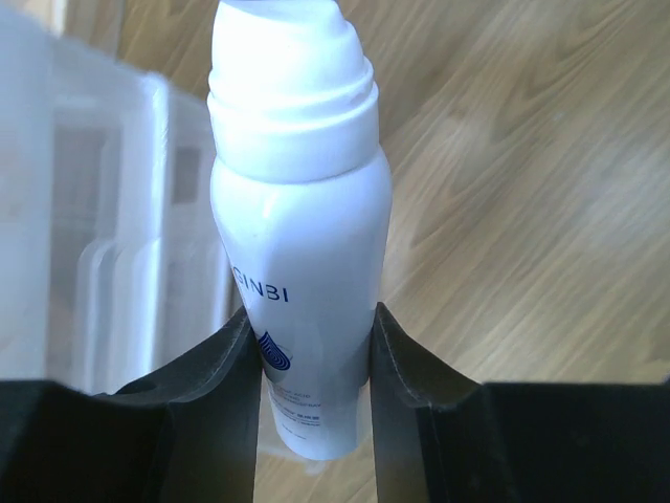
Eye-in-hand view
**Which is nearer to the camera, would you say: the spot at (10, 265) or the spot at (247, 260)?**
The spot at (247, 260)

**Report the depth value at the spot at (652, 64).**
~25.5 cm

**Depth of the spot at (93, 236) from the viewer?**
~17.8 cm

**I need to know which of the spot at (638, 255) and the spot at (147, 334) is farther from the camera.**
The spot at (638, 255)

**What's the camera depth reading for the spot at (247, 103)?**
~7.1 cm

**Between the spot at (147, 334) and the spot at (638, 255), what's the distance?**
~30.2 cm

